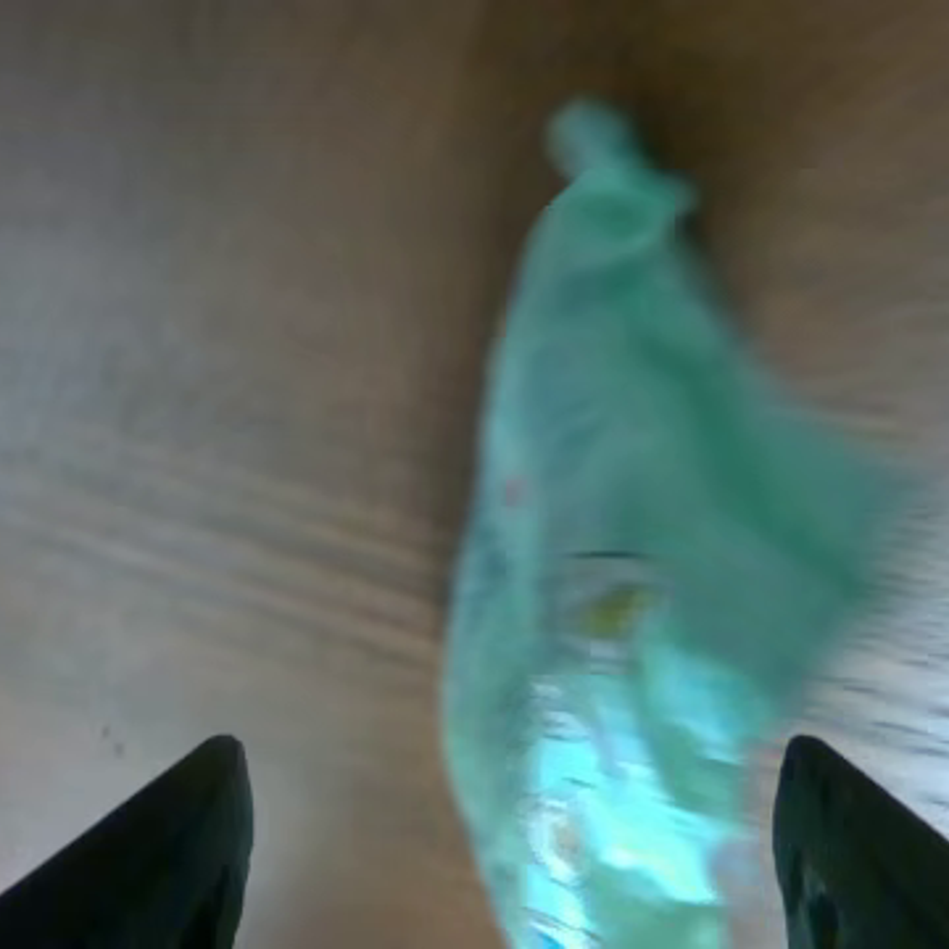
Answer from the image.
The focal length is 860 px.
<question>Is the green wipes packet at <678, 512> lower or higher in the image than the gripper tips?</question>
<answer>higher</answer>
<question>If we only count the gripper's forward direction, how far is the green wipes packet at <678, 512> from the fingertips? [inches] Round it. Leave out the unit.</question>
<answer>2</answer>
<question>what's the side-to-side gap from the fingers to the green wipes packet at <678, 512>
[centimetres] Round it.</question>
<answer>3 to the right</answer>
